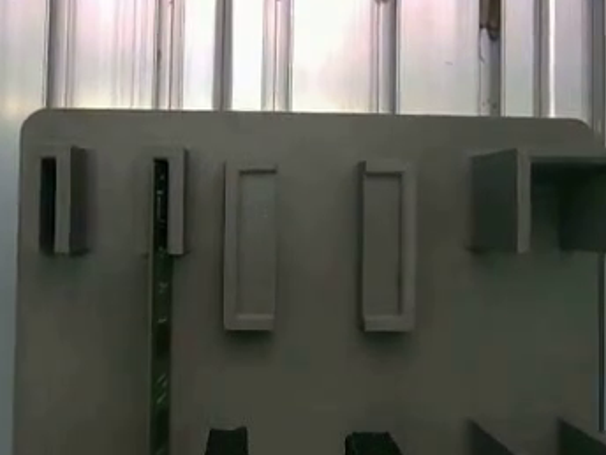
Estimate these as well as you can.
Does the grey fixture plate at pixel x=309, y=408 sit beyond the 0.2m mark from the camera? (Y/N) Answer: Y
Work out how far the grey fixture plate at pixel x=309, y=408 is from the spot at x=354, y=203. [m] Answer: 0.073m
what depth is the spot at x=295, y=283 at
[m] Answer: 0.247m
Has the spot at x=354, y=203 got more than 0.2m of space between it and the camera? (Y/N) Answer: Y
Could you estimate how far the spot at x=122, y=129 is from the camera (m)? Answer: 0.240m
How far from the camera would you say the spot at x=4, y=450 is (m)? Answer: 0.245m
